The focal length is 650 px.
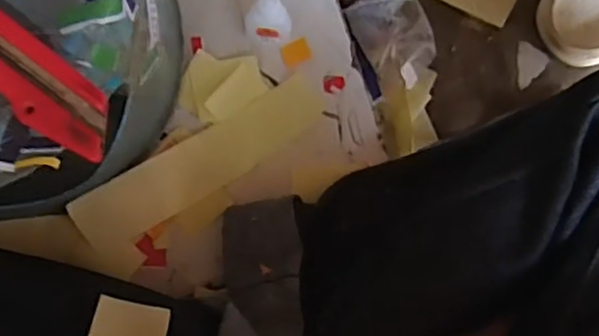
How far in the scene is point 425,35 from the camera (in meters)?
0.606

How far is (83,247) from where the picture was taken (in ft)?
1.537

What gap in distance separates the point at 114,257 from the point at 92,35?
0.635 ft

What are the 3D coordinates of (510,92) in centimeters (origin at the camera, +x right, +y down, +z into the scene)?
(19.6, -6.8, 60.5)

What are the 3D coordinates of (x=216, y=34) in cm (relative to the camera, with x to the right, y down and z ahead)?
(-6.1, -9.7, 49.9)

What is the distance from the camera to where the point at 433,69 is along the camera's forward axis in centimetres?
61.9

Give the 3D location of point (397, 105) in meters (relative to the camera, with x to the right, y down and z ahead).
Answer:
(0.091, -0.056, 0.604)

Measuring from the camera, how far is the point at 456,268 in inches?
16.32

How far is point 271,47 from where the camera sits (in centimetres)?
49.7

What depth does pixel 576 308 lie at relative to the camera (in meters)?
0.372

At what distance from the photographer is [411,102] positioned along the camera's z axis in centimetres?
61.3

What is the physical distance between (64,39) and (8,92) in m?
0.038

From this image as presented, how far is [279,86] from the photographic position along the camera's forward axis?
19.47 inches

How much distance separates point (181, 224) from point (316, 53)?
164 mm

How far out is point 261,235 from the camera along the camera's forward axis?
0.451 m
